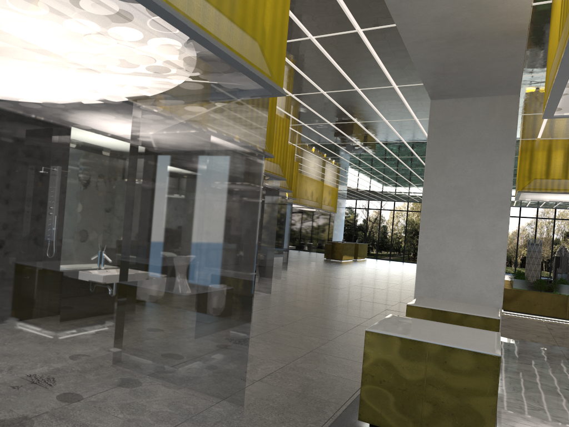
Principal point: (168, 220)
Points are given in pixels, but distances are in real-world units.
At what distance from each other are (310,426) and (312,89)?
30.4 feet

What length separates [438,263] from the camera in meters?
10.3

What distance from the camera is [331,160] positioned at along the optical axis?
953 inches

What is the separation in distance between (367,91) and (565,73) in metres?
7.29

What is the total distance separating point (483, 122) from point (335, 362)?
6.15 m

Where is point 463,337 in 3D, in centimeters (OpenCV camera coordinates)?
(337, 134, 544)

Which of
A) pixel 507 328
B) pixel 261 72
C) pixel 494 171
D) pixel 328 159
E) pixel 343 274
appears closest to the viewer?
pixel 261 72

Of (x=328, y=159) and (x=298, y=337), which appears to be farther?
(x=328, y=159)

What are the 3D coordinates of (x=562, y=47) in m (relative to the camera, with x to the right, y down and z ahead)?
(4.00, -1.76, 4.82)

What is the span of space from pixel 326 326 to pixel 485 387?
662cm

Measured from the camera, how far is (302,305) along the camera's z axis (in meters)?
14.1

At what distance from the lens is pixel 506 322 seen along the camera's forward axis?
46.5ft

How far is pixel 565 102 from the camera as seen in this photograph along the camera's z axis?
6.10 m

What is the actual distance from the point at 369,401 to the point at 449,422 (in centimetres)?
78

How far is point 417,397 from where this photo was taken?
513 centimetres

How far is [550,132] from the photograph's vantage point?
14665 millimetres

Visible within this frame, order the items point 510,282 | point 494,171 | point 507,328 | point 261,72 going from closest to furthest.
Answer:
point 261,72 → point 494,171 → point 507,328 → point 510,282

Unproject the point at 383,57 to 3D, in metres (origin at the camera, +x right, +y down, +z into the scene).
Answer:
(4.40, -3.34, 9.72)

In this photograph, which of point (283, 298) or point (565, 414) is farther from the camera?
point (283, 298)

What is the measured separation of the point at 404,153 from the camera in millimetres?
20414

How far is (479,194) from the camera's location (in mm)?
9974

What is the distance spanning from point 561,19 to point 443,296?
6.61 m

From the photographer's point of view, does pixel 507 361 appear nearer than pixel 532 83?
Yes
